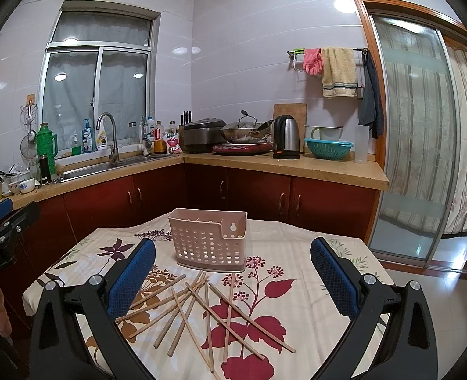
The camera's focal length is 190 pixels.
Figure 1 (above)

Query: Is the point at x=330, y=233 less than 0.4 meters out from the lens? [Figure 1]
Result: No
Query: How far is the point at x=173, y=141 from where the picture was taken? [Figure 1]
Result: Approx. 1.39 meters
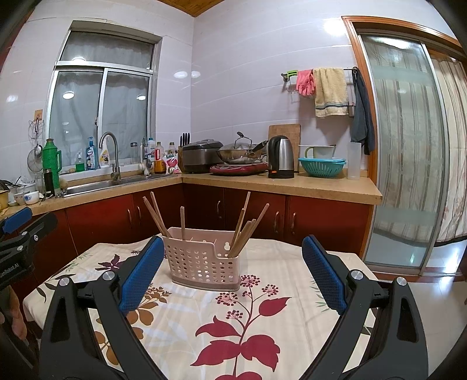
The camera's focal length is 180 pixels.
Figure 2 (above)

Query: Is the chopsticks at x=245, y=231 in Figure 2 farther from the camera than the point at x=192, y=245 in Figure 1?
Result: No
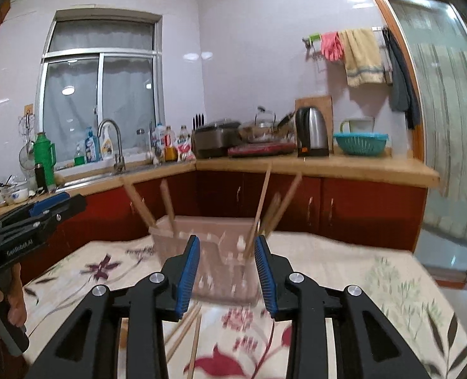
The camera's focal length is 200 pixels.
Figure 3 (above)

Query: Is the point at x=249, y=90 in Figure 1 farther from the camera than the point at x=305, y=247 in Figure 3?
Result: Yes
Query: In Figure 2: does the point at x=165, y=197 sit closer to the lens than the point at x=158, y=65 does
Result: Yes
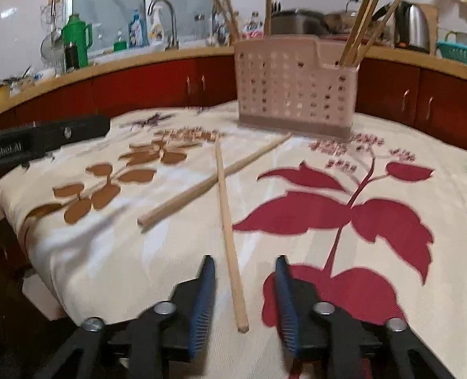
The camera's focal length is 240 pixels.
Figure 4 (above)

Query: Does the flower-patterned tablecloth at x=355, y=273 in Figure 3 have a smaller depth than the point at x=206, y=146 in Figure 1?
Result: Yes
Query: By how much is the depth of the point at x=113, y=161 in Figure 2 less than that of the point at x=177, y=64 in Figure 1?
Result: 0.27 meters
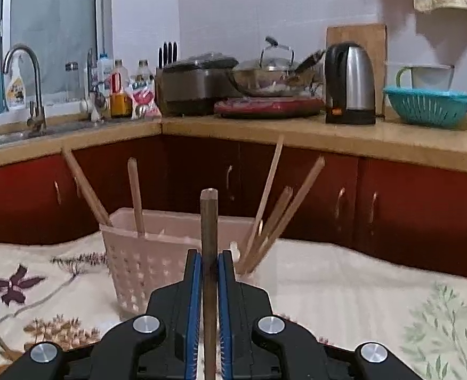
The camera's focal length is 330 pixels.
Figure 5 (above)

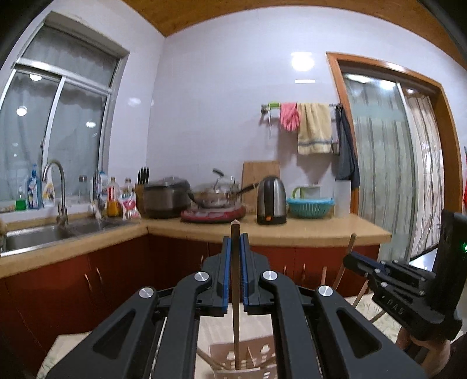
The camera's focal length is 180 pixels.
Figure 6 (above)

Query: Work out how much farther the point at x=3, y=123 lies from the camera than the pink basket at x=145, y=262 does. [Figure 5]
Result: Approx. 0.80 meters
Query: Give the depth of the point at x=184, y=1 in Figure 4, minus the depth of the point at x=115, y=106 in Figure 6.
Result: 0.20 meters
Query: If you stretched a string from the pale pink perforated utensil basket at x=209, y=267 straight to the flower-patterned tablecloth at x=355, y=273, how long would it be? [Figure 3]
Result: Approx. 0.31 meters
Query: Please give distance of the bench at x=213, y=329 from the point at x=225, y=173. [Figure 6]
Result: Approx. 1.06 meters
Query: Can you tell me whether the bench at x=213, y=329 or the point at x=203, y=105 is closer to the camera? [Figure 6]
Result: The bench at x=213, y=329
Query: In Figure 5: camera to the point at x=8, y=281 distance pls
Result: Approx. 0.47 meters
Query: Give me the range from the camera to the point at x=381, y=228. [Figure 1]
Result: Approx. 1.21 meters
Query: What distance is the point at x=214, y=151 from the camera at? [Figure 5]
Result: Approx. 1.00 meters
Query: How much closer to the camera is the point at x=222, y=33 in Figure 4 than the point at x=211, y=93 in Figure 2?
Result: 0.37 meters
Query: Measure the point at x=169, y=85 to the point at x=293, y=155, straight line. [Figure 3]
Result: Approx. 1.28 meters
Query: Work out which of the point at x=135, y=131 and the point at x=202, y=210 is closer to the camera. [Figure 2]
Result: The point at x=202, y=210
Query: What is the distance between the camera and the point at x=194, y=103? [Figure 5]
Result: Approx. 1.21 meters
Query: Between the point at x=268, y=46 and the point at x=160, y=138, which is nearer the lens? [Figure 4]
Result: The point at x=268, y=46
